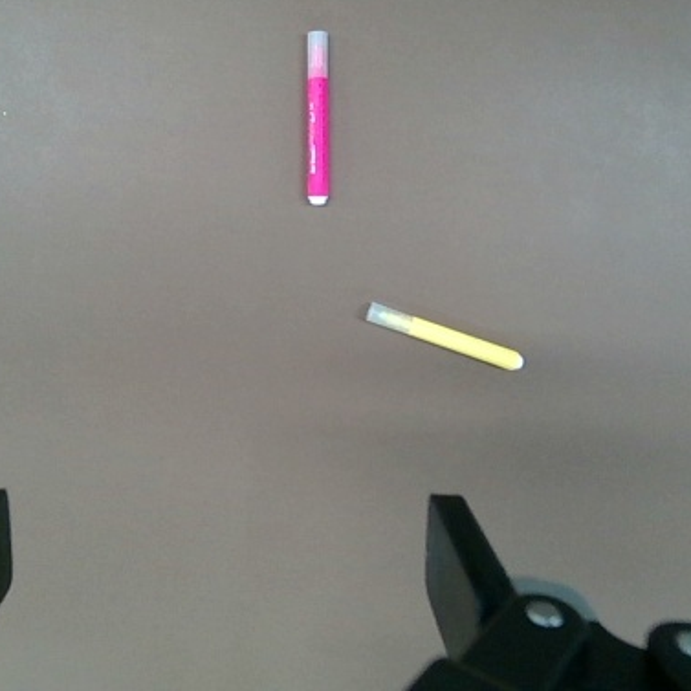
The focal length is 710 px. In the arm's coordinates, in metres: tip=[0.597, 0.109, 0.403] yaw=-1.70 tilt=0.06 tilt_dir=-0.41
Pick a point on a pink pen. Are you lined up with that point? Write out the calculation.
Pink pen: pixel (316, 120)
Spot straight below the gripper: (247, 298)
Gap right in the picture ~ 0.054 m
Gap up in the picture ~ 0.140 m
Picture right, in the arm's axes = (cos(yaw), sin(yaw)) = (cos(-1.70), sin(-1.70)) = (-0.129, -0.992)
Picture up, in the arm's axes = (-sin(yaw), cos(yaw)) = (0.992, -0.129)
Move = gap right * picture right + gap up * picture up = 0.054 * (-0.129, -0.992) + 0.140 * (0.992, -0.129) = (0.132, -0.072) m
New position = tip + move = (0.597, 0.109) + (0.132, -0.072) = (0.729, 0.037) m
Distance to move = sqrt(0.132**2 + (-0.072)**2) = 0.150 m
Lined up (within 0.02 m)? 0.150 >= 0.02, so no
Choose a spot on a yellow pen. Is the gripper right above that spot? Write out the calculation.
Yellow pen: pixel (446, 340)
Spot straight below the gripper: (247, 298)
Gap right in the picture ~ 0.157 m
Gap up in the picture ~ -0.034 m
Picture right, in the arm's axes = (cos(yaw), sin(yaw)) = (cos(-1.70), sin(-1.70)) = (-0.129, -0.992)
Picture up, in the arm's axes = (-sin(yaw), cos(yaw)) = (0.992, -0.129)
Move = gap right * picture right + gap up * picture up = 0.157 * (-0.129, -0.992) + (-0.034) * (0.992, -0.129) = (-0.054, -0.151) m
New position = tip + move = (0.597, 0.109) + (-0.054, -0.151) = (0.543, -0.042) m
Distance to move = sqrt((-0.054)**2 + (-0.151)**2) = 0.160 m
Lined up (within 0.02 m)? 0.160 >= 0.02, so no
